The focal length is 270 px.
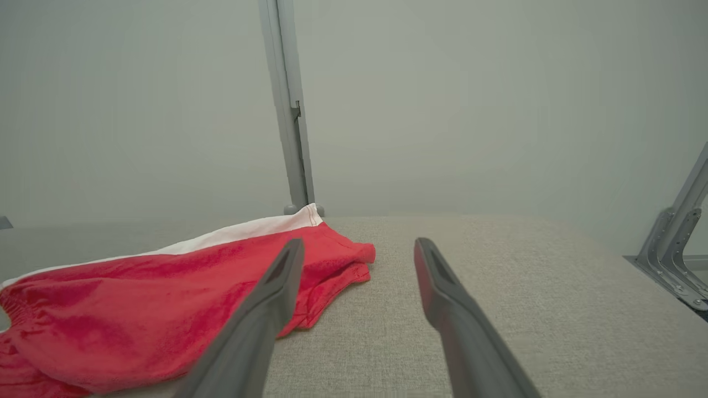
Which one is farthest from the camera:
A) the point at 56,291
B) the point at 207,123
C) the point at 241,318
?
the point at 207,123

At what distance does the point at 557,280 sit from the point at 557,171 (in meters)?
0.506

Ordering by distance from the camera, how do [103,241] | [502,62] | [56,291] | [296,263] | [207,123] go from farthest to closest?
1. [207,123]
2. [502,62]
3. [103,241]
4. [56,291]
5. [296,263]

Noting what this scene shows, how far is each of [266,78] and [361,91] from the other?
0.212m

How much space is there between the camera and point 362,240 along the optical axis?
35.1 centimetres

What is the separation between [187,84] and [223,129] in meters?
0.117

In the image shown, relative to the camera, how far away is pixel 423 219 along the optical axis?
1.330ft

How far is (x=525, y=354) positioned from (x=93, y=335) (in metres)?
0.310

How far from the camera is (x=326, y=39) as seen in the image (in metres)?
0.562

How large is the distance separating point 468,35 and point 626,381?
0.611m

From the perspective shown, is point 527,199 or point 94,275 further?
point 527,199

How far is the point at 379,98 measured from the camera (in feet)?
1.988

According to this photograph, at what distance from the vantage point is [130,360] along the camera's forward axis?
169 millimetres

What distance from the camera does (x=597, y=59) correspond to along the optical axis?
1.786ft

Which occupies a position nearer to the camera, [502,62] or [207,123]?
[502,62]

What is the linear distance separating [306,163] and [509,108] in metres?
0.483

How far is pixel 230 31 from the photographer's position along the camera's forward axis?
0.562 m

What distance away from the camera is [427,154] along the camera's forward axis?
0.654 meters

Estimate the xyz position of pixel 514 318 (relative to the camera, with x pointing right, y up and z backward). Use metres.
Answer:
(0.139, -0.085, -0.233)

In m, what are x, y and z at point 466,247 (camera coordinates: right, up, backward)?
(0.138, -0.033, -0.331)

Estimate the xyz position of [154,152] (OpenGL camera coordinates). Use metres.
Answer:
(-0.506, 0.174, -0.681)

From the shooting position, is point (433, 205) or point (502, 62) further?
point (433, 205)

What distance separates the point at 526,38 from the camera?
1.768 ft
